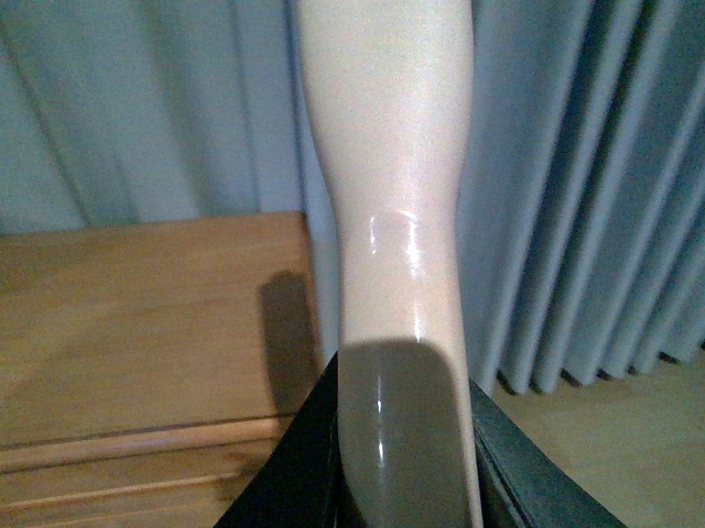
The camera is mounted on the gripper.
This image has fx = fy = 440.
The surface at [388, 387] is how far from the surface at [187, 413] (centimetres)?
37.5
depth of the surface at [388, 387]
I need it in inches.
2.7
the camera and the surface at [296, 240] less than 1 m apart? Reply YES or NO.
YES
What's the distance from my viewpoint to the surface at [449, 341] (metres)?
0.074
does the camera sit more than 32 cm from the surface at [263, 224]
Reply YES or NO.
YES
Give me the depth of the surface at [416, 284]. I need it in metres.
0.076
